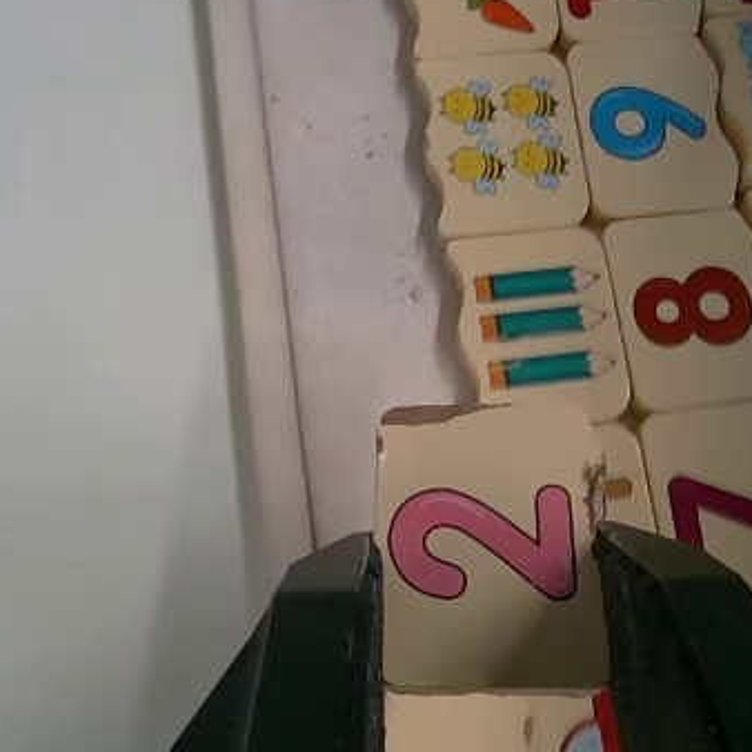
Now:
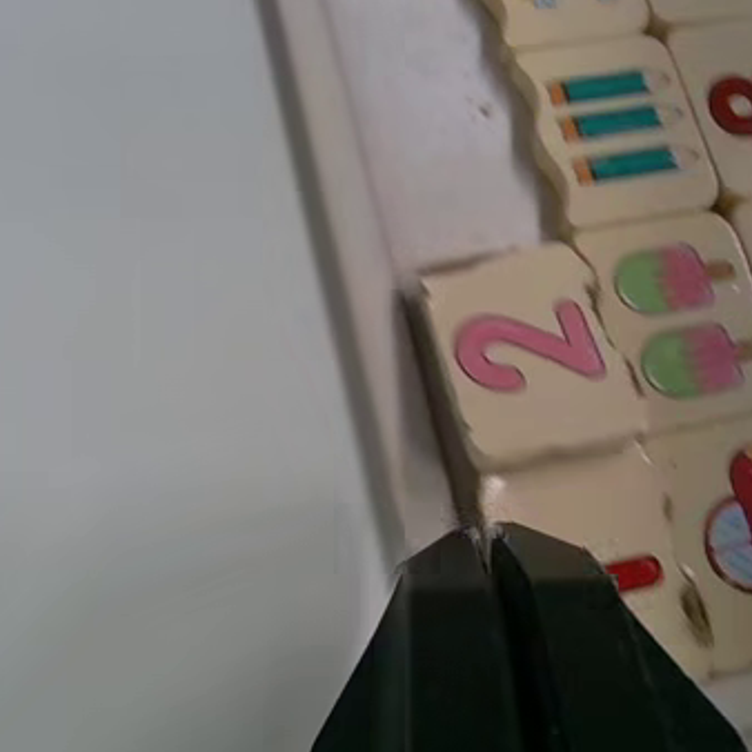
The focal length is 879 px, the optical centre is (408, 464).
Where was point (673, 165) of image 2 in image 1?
[588, 373]
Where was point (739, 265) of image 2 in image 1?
[638, 483]
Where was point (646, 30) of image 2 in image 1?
[583, 222]
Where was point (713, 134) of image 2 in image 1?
[634, 340]
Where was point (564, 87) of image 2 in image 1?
[491, 282]
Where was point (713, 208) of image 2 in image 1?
[621, 419]
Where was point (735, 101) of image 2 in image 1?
[662, 305]
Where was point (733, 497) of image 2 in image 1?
[592, 720]
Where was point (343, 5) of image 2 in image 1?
[285, 173]
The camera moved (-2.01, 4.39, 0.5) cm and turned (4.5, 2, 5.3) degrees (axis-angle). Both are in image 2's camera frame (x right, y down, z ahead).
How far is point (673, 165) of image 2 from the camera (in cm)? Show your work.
In image 1: (588, 373)
Lens distortion: small
Corrected for the turn = (588, 373) rotated by (-4.5, -2, -5.3) degrees = (549, 428)
Shift in y = 428 - 165 = 263 px
Pixels from centre = 428 - 464 = -36 px
Depth = (focal length * move down - pixels from centre * move ahead) / shift = (879 * 4.39 - (-36) * 0.5) / 263 = (3858.81 - (-18)) / 263 = 3876.81 / 263 = 14.7 cm
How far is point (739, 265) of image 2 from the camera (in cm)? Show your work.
In image 1: (638, 483)
Lens distortion: small
Corrected for the turn = (638, 483) rotated by (-4.5, -2, -5.3) degrees = (610, 532)
Shift in y = 532 - 265 = 267 px
Pixels from centre = 532 - 464 = 68 px
Depth = (focal length * move down - pixels from centre * move ahead) / shift = (879 * 4.39 - 68 * 0.5) / 267 = (3858.81 - 34) / 267 = 3824.81 / 267 = 14.3 cm
